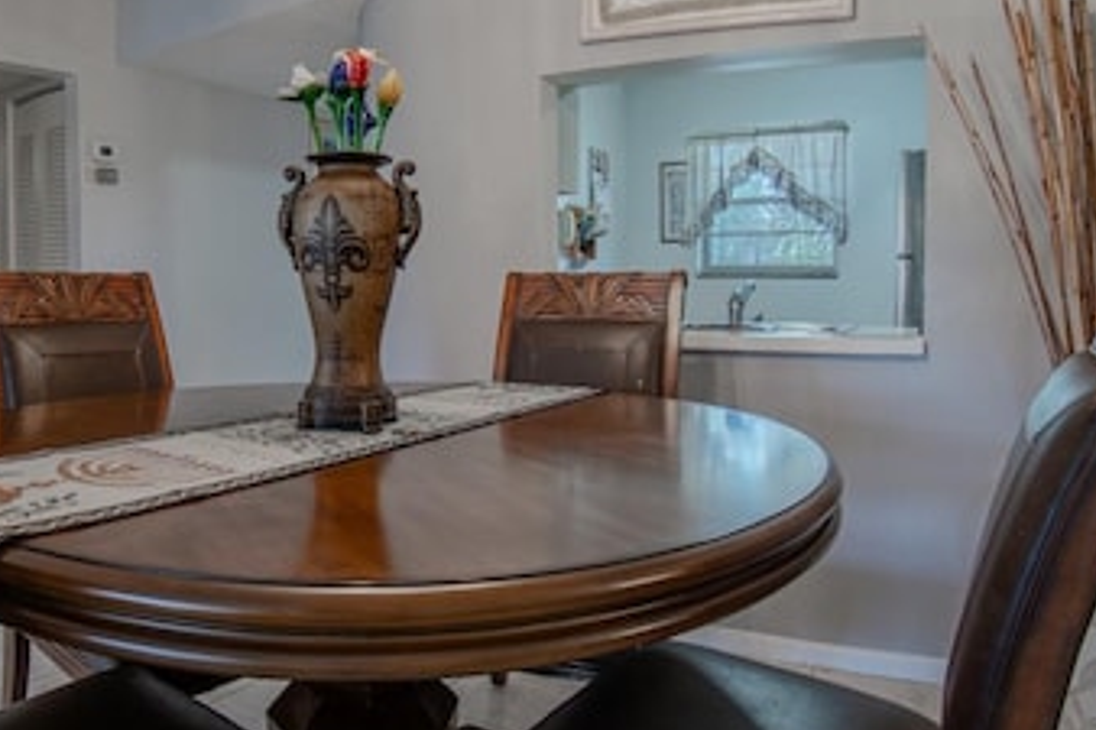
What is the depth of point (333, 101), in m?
1.438
